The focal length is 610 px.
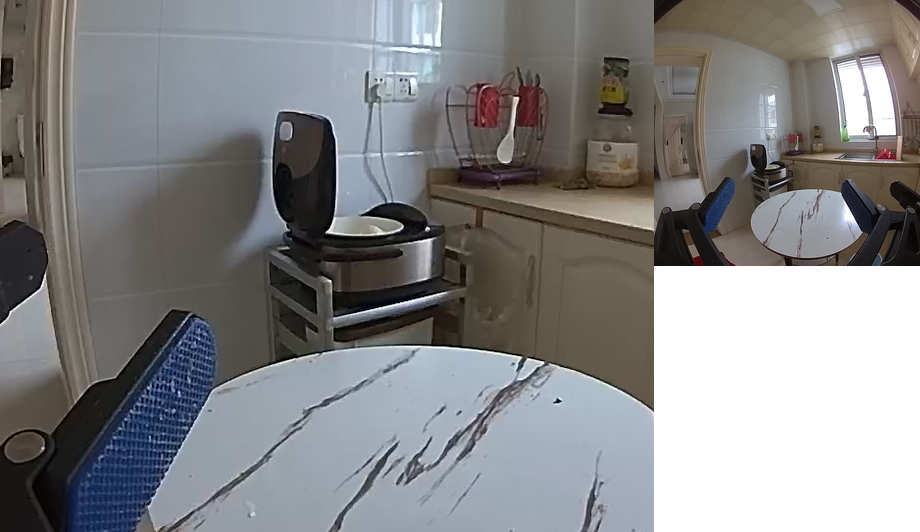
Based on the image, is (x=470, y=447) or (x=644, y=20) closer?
(x=470, y=447)

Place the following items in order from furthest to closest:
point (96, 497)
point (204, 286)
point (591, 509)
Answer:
point (204, 286) > point (591, 509) > point (96, 497)

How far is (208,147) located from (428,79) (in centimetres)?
69.7

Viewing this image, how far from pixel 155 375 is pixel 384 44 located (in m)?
1.61

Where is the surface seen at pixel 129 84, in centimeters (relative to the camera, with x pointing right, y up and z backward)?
(-45.6, 37.9, -127.2)

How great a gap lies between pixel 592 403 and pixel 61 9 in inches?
48.56

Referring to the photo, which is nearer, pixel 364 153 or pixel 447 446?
pixel 447 446

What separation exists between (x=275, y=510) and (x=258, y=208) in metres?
1.05

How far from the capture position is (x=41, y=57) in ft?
3.80

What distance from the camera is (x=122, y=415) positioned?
98 millimetres

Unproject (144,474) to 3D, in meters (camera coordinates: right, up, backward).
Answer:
(-0.034, -0.038, -0.102)

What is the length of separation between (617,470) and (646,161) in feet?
4.75

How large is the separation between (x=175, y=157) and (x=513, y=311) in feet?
3.06

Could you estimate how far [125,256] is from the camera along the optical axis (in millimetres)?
1368

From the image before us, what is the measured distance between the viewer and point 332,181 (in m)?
1.27

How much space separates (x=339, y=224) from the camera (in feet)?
4.77

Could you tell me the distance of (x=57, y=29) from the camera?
3.770 feet

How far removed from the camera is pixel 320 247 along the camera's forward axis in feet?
4.42

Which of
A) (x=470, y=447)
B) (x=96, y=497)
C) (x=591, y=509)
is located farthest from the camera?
(x=470, y=447)

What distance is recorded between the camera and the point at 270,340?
1.59 m

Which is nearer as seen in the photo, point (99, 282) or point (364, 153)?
point (99, 282)

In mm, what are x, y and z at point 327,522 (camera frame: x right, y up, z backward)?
(-10, -230, -513)

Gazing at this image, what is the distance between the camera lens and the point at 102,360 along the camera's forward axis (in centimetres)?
139.7
